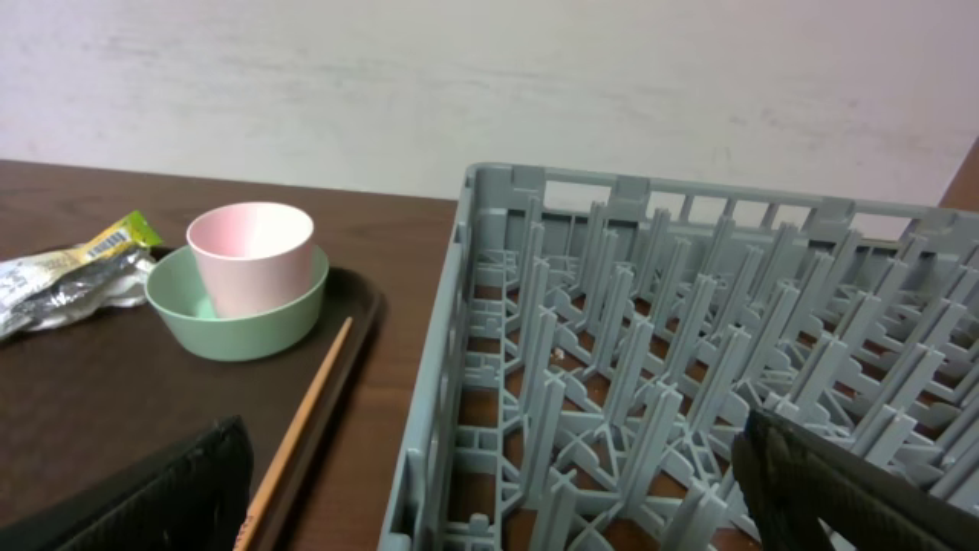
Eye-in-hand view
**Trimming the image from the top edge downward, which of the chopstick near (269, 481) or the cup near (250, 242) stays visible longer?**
the chopstick

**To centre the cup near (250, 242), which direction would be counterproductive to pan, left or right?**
right

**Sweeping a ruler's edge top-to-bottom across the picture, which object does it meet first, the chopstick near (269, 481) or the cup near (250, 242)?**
the cup

